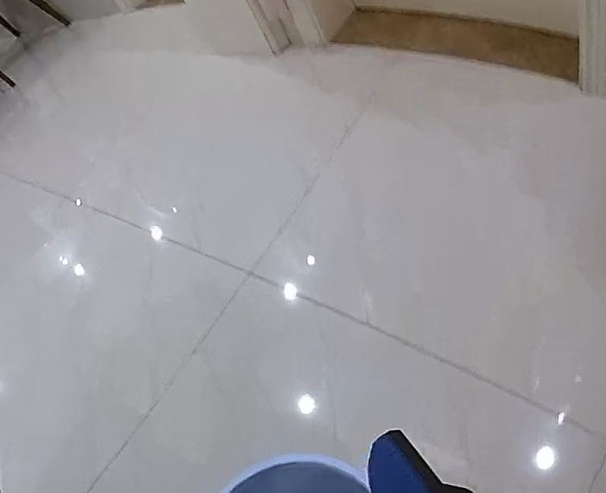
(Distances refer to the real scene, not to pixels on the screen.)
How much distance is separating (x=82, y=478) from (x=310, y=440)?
19.52 inches

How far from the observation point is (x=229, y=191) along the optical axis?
127.6 cm

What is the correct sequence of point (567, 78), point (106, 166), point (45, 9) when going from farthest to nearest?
point (45, 9)
point (106, 166)
point (567, 78)

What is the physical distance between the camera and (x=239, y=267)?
1.115 metres

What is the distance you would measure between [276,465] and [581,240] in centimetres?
74.4

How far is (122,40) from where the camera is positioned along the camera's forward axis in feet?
7.182

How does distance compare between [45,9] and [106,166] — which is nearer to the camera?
[106,166]

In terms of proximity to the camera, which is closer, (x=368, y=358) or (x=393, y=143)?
(x=368, y=358)

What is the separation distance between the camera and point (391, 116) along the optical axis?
4.159 feet

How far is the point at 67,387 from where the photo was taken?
3.425ft

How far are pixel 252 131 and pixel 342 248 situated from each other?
513mm

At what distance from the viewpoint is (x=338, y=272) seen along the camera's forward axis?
1030 mm

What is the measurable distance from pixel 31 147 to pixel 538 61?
75.22 inches

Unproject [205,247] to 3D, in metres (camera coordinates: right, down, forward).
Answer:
(-0.234, 0.001, 1.181)

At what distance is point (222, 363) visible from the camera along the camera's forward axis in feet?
3.200

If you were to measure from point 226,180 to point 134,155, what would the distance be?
1.352 ft

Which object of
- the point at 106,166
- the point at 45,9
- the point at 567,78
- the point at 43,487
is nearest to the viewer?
the point at 43,487

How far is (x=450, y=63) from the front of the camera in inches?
52.72

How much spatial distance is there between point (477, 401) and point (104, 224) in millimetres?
1092

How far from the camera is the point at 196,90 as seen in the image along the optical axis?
163.7 centimetres

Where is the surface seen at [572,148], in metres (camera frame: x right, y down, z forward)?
(0.653, -0.239, 1.047)

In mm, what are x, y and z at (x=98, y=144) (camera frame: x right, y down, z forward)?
(-706, -376, 1643)

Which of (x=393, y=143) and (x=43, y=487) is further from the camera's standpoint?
(x=393, y=143)
